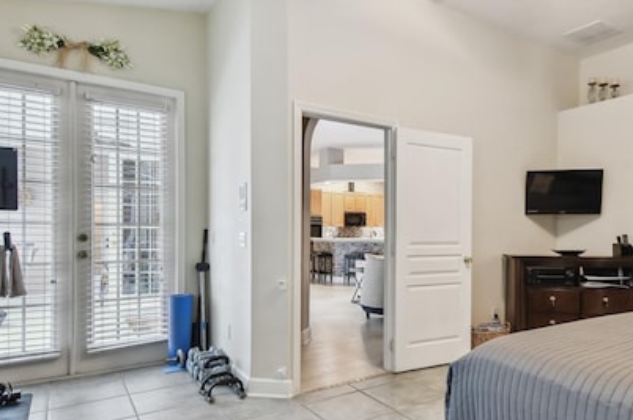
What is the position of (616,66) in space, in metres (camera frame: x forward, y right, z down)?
(4.70, 3.42, -1.63)

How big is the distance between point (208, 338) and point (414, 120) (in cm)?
277

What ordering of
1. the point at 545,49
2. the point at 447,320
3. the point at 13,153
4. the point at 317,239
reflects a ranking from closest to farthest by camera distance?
the point at 13,153 → the point at 447,320 → the point at 545,49 → the point at 317,239

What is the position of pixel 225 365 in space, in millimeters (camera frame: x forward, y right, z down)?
(3569, -684, 1237)

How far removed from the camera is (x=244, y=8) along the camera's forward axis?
11.7ft

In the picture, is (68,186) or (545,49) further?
(545,49)

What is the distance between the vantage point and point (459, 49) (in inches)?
167

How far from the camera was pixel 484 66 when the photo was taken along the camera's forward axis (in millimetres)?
4393

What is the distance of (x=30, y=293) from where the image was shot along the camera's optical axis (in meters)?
3.82

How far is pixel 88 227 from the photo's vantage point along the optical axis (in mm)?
4047

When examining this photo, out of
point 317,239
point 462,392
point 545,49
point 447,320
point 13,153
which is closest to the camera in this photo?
point 462,392

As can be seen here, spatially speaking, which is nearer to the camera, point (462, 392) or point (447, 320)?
point (462, 392)

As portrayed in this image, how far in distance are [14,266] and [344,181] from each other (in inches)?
353

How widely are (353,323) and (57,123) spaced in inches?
149

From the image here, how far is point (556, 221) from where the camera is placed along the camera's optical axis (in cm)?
478

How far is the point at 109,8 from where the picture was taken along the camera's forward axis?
419 centimetres

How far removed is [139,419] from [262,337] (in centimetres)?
90

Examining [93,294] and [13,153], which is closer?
[13,153]

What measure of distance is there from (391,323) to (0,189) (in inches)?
108

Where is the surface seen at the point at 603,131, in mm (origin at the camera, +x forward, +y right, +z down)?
(4428, 3100, -852)

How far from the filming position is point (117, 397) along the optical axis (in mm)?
3403

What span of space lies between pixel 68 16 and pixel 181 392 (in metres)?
3.13

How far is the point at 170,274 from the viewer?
4305 millimetres
